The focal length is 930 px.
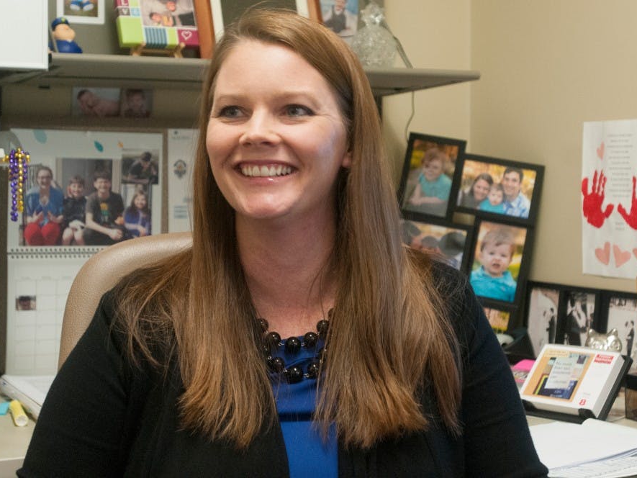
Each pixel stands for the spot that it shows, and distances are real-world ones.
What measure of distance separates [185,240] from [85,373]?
407 mm

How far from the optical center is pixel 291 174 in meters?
1.23

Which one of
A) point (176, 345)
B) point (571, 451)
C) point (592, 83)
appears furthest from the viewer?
point (592, 83)

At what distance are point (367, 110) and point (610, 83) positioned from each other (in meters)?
0.98

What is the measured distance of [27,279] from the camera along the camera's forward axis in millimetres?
2092

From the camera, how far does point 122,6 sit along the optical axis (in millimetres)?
2013

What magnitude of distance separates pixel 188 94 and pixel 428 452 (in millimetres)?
1295

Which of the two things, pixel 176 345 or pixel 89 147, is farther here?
pixel 89 147

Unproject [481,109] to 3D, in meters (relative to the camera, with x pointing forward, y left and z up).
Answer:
(2.51, -0.44, 0.35)

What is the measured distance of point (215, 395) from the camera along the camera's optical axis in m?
1.20

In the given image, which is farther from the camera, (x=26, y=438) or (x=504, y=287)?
(x=504, y=287)

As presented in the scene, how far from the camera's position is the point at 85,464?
1.20 meters

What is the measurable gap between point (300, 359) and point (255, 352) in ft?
0.21

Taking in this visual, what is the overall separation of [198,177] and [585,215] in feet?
3.71

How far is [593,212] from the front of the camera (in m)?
2.12

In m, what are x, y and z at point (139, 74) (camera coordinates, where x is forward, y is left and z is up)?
(2.04, 0.39, 0.36)

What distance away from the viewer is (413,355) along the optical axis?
129 cm

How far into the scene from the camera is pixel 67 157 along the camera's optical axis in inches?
83.9

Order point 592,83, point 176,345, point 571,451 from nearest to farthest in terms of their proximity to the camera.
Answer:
point 176,345
point 571,451
point 592,83

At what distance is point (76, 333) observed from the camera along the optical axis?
1.47m

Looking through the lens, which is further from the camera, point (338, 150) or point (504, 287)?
point (504, 287)

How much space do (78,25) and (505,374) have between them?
4.27 ft

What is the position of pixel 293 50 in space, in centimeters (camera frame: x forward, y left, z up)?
(124, 3, 25)
